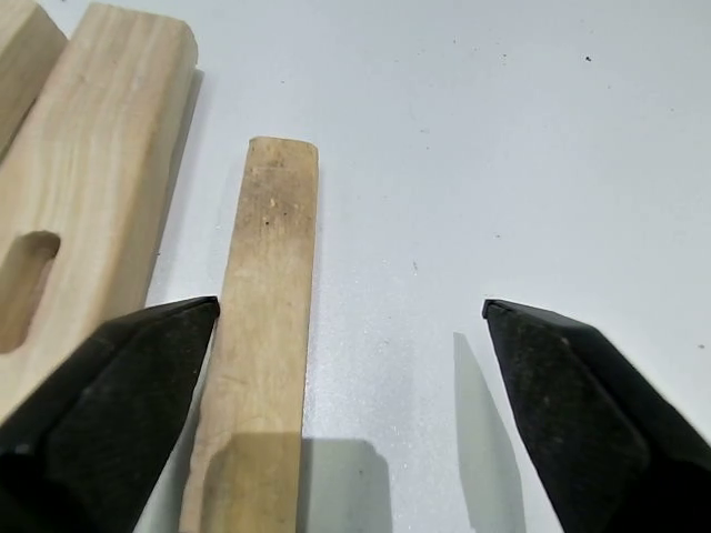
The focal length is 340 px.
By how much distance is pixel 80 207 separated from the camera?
0.302 feet

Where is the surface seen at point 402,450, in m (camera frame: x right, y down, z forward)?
(0.014, 0.047, 0.096)

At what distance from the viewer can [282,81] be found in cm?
15.0

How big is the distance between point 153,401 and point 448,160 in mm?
134

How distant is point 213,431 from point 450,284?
3.38 inches

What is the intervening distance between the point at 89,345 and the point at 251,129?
0.105 meters

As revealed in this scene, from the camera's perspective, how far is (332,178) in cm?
13.2

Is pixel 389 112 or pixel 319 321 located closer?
pixel 319 321

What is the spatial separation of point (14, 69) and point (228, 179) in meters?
0.074

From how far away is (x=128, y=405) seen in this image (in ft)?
0.207

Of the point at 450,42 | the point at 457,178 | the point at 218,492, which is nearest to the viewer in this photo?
the point at 218,492

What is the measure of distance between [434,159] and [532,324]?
0.093 m

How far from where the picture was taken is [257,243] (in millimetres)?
104

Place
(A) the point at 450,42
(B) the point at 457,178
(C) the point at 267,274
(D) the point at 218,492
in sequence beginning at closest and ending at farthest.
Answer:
(D) the point at 218,492, (C) the point at 267,274, (B) the point at 457,178, (A) the point at 450,42

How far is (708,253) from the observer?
0.139 metres

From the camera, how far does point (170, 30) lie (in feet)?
0.404

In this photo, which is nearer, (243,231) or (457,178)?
(243,231)

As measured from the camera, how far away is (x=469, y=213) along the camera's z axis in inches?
5.26

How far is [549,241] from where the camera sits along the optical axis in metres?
0.132

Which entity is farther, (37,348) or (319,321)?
(319,321)

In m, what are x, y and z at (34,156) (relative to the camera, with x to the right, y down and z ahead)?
(-0.093, -0.038, 0.097)

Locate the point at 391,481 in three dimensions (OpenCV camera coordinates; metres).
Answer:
(0.010, 0.054, 0.092)

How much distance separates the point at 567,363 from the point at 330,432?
6.3cm
